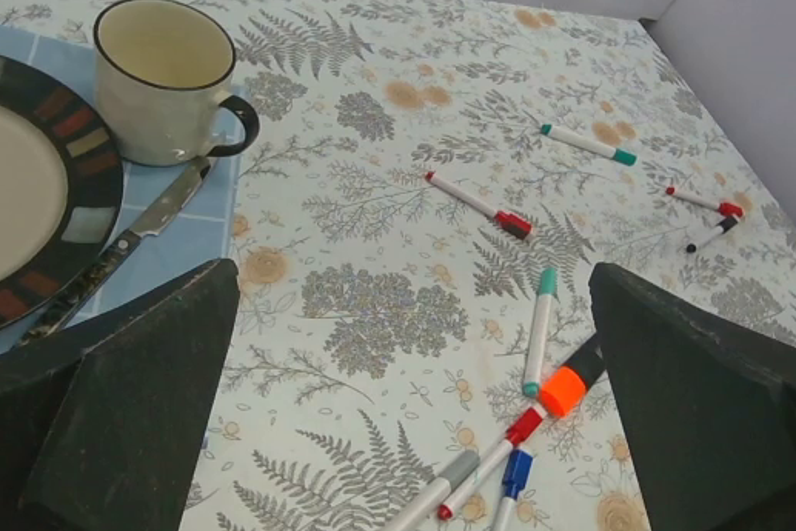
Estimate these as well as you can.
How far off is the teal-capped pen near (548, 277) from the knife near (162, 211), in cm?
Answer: 31.6 cm.
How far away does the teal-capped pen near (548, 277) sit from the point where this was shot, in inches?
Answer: 20.7 in.
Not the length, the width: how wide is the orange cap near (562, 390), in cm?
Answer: 3.6 cm.
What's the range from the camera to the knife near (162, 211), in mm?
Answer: 417 mm.
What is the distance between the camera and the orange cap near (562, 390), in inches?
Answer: 17.7 in.
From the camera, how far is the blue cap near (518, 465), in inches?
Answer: 15.9 in.
